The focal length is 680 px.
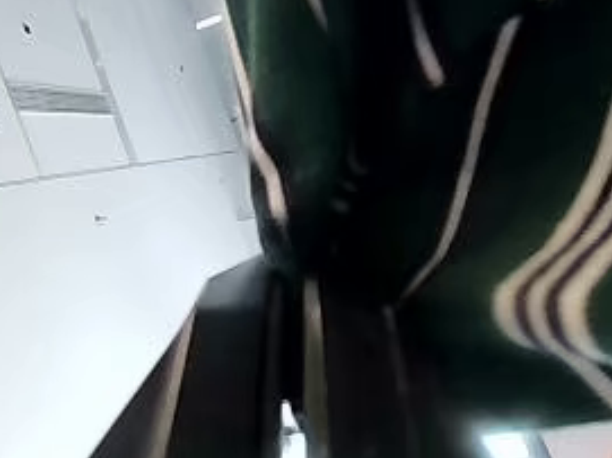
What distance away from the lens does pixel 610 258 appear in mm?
78

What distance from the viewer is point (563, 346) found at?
81mm

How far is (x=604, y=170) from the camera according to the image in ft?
0.257

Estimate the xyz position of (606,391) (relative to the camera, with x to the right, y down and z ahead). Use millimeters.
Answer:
(36, 19, 85)

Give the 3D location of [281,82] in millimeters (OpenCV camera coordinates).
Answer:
(-3, -17, 80)

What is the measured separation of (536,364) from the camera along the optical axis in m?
0.083

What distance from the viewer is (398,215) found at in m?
0.088

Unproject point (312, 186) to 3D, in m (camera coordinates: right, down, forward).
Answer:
(0.001, -0.005, 0.086)

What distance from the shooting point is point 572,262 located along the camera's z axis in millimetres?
80

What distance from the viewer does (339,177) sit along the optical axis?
8.6 cm

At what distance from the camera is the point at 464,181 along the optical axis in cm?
8.5

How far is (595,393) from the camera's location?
0.285 feet
